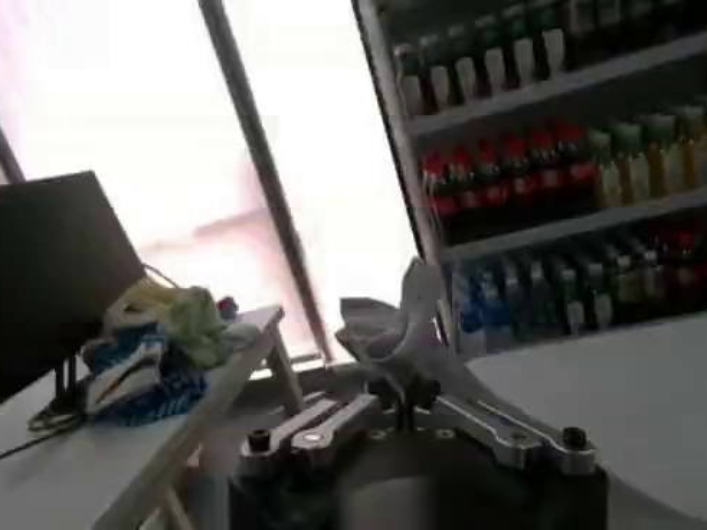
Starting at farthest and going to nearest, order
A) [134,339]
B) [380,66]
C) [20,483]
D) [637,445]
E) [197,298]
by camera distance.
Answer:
[380,66] > [197,298] > [134,339] > [20,483] > [637,445]

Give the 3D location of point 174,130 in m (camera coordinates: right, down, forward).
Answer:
(-0.773, -0.585, 2.098)

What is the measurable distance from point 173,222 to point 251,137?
0.587 m

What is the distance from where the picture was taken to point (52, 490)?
23.43 inches

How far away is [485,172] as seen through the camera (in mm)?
1251

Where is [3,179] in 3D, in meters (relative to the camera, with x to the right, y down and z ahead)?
(-1.663, -0.407, 2.319)

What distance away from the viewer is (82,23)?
2.020 m

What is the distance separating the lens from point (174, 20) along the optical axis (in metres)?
1.943

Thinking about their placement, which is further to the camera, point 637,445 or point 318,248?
point 318,248

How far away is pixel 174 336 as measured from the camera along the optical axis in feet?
2.800

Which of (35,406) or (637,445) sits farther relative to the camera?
(35,406)

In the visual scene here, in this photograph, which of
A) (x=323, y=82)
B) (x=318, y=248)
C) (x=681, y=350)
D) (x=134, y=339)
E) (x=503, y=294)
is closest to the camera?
(x=681, y=350)

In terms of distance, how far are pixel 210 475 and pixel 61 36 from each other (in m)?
1.952

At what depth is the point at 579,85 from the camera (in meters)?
1.153

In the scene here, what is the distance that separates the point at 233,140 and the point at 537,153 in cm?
131.3

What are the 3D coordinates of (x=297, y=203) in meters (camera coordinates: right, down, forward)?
(-0.241, -0.265, 2.076)

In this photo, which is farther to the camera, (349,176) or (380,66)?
(349,176)

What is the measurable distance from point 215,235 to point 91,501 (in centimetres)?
175.1

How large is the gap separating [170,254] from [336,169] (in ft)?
3.032

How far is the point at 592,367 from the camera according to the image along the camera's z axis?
0.505 metres

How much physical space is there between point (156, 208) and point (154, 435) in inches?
69.69

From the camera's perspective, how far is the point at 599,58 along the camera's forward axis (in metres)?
1.170

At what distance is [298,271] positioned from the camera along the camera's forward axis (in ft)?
6.978
